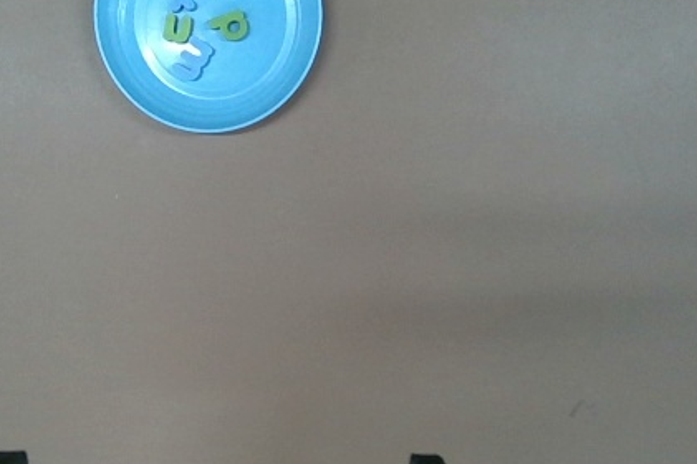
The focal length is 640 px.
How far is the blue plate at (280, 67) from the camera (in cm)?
55.9
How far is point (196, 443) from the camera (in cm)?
65.6
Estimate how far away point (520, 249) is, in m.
0.61
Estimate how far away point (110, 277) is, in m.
0.62
